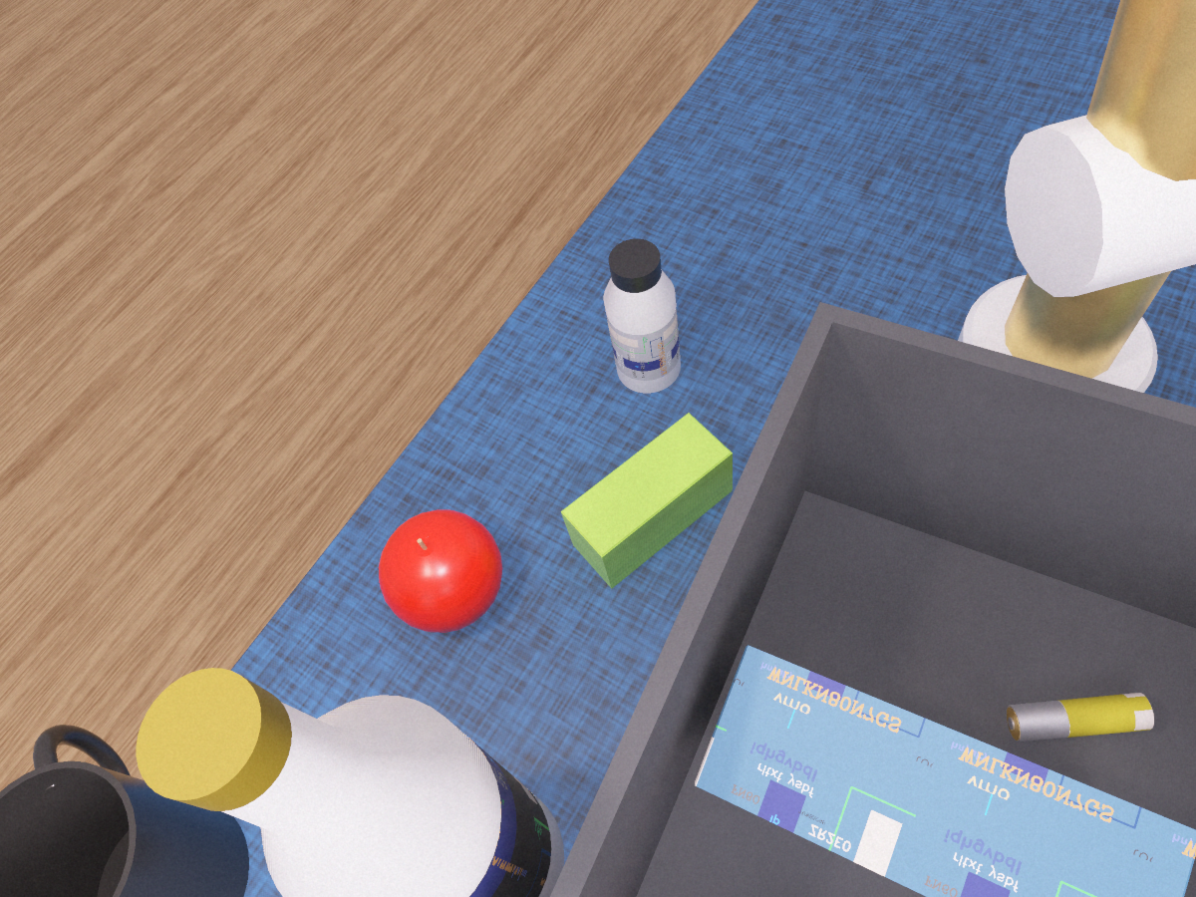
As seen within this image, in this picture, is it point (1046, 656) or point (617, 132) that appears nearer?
point (1046, 656)

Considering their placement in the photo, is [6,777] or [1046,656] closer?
[1046,656]

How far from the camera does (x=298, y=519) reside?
1.619 m

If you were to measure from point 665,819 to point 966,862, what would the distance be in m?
0.157

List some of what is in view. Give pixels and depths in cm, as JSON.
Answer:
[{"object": "bottle", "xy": [351, 792], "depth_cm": 25.5}, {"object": "block", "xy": [650, 499], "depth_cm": 50.3}]

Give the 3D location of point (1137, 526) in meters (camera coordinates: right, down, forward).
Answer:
(0.257, 0.037, 0.426)

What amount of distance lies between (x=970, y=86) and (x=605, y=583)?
49.5 cm

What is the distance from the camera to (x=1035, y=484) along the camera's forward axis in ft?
1.427

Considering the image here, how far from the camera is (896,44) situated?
2.422ft

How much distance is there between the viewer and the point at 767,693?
1.222 ft

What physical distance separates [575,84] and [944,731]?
79.78 inches

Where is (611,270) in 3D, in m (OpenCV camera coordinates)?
(0.008, -0.102, 0.515)

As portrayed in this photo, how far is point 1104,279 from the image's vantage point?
420mm

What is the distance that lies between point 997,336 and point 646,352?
0.214 m

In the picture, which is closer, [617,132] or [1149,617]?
[1149,617]

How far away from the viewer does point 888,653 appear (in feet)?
1.610

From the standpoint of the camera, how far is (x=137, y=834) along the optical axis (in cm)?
39.1

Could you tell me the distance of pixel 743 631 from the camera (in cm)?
48.9
